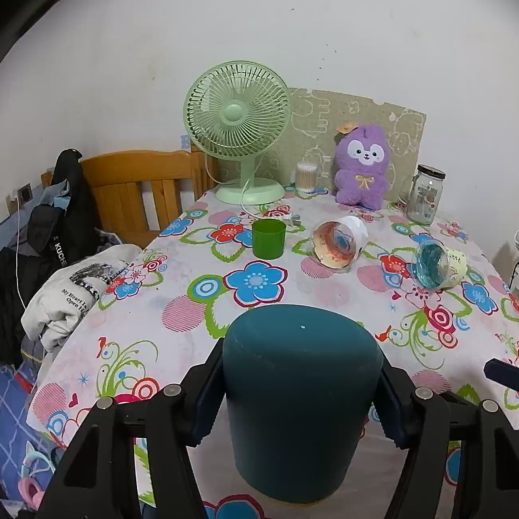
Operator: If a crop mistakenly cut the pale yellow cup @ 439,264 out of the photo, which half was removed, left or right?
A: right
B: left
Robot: A
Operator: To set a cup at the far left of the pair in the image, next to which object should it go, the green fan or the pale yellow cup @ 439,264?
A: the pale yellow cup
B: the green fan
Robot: B
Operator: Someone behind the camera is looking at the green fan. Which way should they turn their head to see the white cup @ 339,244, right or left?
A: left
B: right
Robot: B
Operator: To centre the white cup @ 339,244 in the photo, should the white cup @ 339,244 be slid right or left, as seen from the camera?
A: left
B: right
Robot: A
